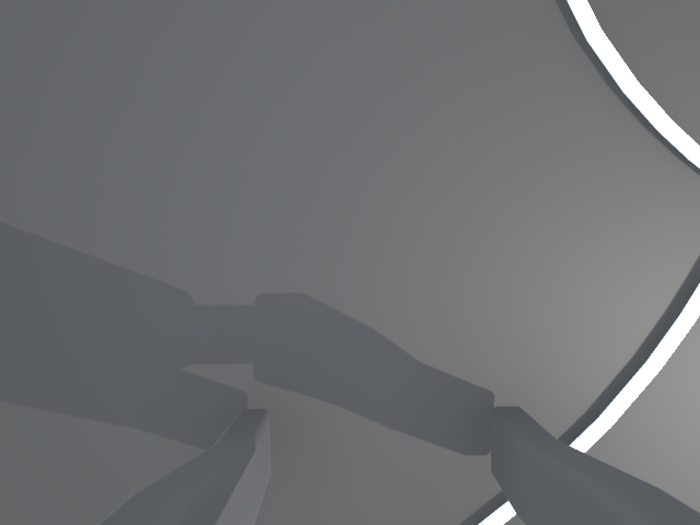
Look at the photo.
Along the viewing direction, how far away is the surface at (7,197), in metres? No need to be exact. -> Approximately 0.14 m.
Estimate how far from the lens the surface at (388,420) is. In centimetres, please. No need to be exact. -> Approximately 15 cm.
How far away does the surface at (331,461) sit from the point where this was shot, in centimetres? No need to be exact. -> Approximately 15 cm.
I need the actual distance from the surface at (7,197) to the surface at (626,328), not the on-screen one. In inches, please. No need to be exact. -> Approximately 8 in.
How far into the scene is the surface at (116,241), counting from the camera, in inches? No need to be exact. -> Approximately 6 in.
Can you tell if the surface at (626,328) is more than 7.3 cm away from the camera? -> Yes.
